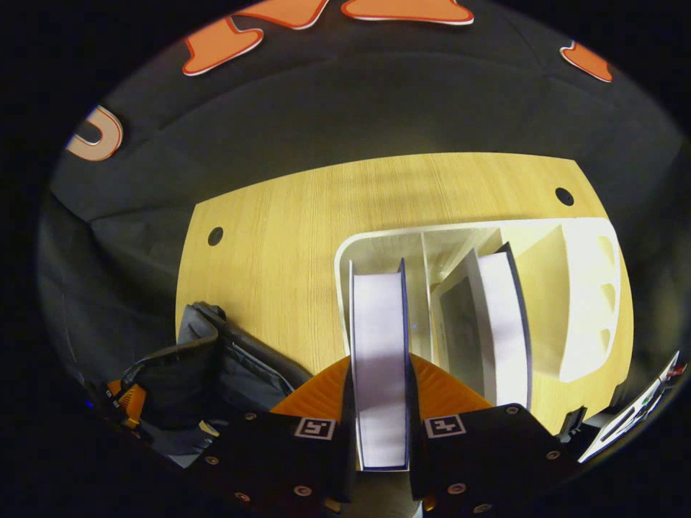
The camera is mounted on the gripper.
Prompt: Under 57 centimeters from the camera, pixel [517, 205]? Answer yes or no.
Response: Yes.

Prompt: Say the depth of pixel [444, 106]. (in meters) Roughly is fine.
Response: About 0.28 meters.

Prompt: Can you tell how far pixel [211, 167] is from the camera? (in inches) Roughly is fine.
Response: About 17 inches.

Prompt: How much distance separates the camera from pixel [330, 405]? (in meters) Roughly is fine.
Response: About 0.09 meters.

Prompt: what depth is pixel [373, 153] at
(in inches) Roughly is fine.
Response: About 18 inches.

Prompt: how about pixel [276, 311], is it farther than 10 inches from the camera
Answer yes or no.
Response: Yes.

